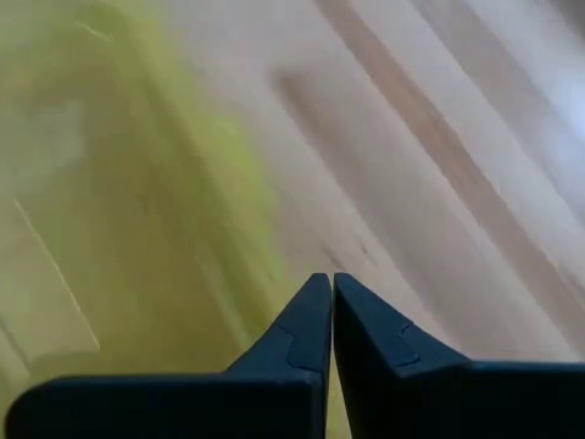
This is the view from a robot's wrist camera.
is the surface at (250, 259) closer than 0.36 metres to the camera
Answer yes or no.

Yes.

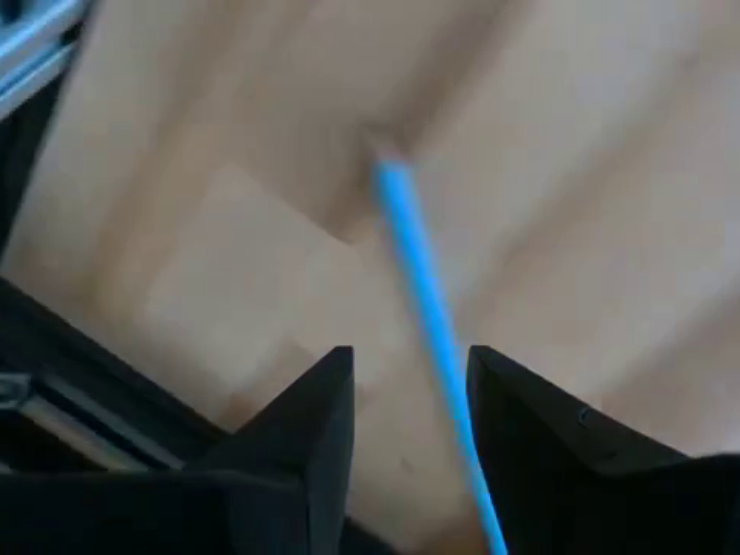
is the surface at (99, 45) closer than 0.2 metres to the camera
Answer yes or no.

Yes.

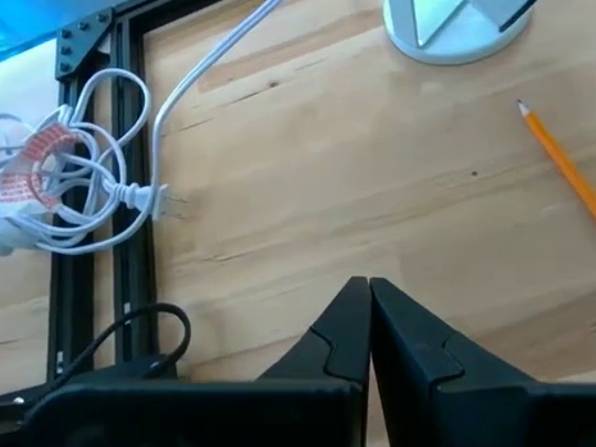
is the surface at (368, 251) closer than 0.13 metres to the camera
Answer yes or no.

No.

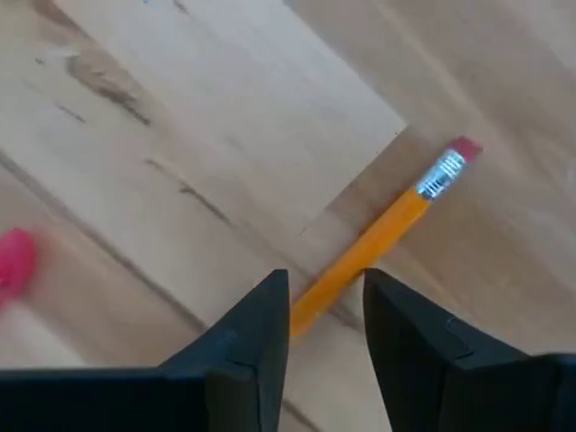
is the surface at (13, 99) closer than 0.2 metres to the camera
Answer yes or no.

Yes.

